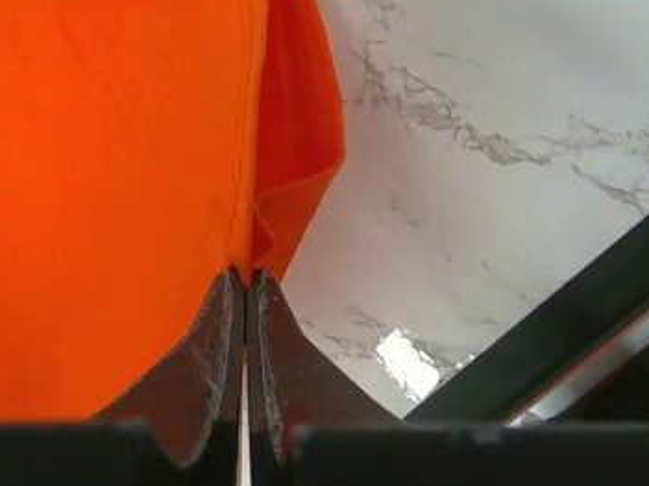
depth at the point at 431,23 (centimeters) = 30.7
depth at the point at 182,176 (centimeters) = 36.2
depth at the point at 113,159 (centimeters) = 37.8
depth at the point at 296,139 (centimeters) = 32.2
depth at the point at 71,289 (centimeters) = 39.8
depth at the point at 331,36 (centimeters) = 32.4
